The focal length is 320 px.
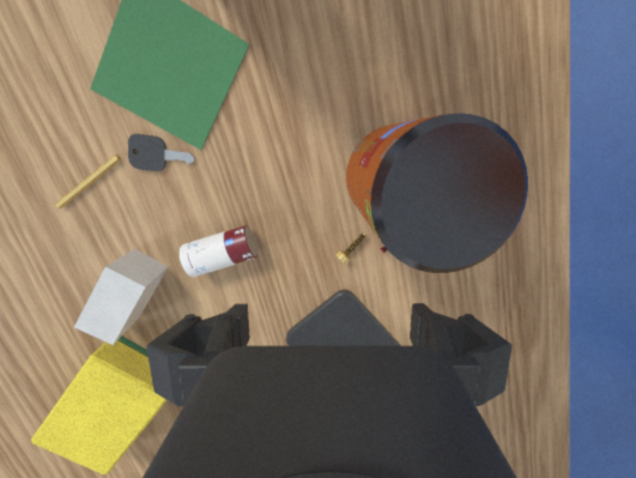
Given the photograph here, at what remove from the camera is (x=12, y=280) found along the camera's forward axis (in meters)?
0.266

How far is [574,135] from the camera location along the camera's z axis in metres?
1.062

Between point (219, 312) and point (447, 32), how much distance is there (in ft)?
0.896

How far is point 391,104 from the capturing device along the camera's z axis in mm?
234

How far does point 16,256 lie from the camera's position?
260mm

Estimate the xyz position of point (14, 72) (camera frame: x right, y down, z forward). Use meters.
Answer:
(-0.198, -0.109, 0.224)

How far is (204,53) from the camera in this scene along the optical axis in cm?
22.0

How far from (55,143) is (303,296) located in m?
0.211

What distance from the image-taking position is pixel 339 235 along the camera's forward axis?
26.1 cm

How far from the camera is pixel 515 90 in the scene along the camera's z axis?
0.232 metres

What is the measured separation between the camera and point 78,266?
0.264 metres

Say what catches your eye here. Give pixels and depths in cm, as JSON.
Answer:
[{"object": "can", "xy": [440, 189], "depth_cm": 14.1}, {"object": "battery", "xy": [218, 250], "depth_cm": 23.6}, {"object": "sponge", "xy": [102, 407], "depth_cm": 26.3}, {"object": "block", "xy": [120, 296], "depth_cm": 23.0}, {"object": "bolt", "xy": [350, 249], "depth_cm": 25.6}, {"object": "tile", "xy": [168, 61], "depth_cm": 22.2}]

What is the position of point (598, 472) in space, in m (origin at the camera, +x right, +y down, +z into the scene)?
(1.387, 1.152, 1.524)
